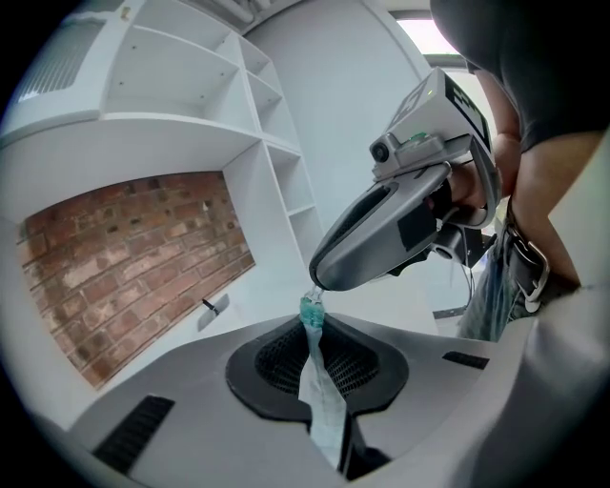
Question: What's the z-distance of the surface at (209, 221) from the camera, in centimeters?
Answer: Depth: 51.5cm.

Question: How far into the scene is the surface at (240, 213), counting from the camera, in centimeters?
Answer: 52.5cm, roughly.

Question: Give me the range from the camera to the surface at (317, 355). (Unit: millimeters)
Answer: Around 94mm.

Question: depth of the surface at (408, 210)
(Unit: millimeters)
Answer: 65mm from the camera.

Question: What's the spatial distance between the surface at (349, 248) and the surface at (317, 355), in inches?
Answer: Straight line: 3.4in.

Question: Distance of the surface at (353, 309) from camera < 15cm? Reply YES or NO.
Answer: NO

